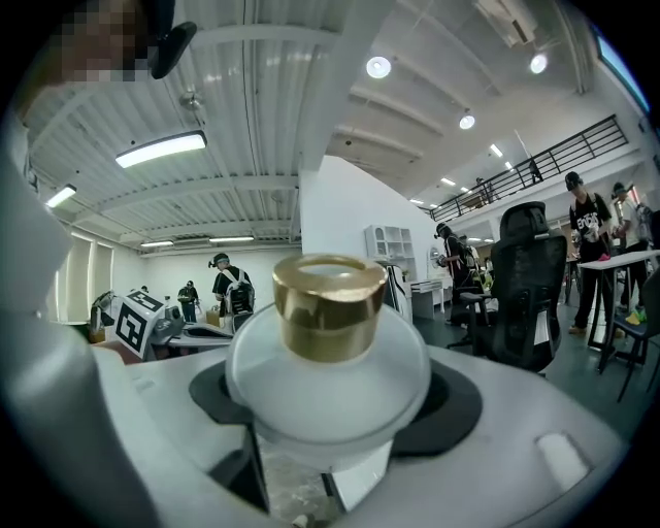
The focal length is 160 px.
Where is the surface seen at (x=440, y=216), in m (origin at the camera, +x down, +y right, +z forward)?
(-1.857, 4.430, 5.321)

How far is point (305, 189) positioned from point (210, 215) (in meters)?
2.617

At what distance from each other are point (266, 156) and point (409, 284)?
2.845 meters

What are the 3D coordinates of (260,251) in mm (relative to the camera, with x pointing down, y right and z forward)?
(-347, -2138, 4524)

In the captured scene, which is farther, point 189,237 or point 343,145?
point 343,145

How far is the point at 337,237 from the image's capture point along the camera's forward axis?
251.4 centimetres

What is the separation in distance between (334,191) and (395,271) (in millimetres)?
1920

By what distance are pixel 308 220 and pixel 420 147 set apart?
618.6 cm

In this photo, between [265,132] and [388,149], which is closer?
[265,132]

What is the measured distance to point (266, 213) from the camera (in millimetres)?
3250

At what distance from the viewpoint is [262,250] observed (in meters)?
4.546

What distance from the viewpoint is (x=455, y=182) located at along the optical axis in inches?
177.30

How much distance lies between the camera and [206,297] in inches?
152.74

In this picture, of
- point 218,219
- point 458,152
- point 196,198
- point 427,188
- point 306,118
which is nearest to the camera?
point 306,118

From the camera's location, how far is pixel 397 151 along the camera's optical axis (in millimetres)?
4799

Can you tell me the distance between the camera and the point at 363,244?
2703mm

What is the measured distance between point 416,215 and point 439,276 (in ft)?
5.241

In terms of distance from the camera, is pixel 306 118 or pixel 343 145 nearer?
pixel 306 118

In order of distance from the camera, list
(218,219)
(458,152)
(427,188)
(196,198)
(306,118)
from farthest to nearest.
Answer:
1. (427,188)
2. (458,152)
3. (218,219)
4. (196,198)
5. (306,118)

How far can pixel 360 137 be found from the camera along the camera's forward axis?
4.269m

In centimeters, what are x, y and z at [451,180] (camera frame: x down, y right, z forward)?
(-308.5, 457.9, 460.7)

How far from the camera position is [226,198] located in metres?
2.446

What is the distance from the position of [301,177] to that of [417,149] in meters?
5.858
